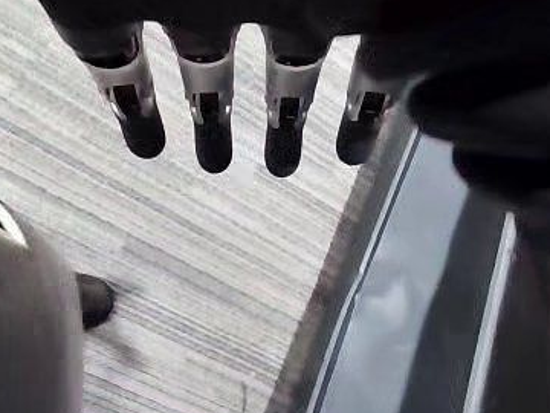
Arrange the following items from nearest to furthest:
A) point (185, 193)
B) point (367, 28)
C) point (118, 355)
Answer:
1. point (367, 28)
2. point (118, 355)
3. point (185, 193)

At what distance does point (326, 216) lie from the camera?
0.679m

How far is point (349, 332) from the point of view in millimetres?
498

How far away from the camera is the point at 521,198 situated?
0.073 metres

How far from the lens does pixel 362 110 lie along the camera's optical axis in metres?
0.144

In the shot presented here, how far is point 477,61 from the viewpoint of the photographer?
0.065 meters

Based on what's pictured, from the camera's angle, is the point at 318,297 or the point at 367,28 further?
the point at 318,297

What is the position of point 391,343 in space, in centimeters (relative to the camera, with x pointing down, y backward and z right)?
(15.5, -51.1, 13.3)

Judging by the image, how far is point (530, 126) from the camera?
0.064 m

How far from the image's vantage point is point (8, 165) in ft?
1.774

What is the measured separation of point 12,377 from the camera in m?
0.124

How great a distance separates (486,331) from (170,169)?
0.444 m

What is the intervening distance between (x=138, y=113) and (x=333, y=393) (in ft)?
1.333

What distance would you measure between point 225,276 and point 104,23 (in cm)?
52.5

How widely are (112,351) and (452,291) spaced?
1.364 ft

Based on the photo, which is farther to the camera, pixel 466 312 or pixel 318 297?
pixel 318 297

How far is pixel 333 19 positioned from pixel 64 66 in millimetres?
603

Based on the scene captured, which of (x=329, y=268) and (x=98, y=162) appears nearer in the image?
(x=98, y=162)

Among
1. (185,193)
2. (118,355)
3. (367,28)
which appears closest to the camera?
(367,28)

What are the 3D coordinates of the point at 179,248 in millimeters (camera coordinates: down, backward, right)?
(54, -587, -121)

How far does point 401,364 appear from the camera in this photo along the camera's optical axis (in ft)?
1.664

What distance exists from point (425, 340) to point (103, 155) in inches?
17.59

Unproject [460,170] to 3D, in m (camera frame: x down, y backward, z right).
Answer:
(-0.006, -0.081, 0.031)
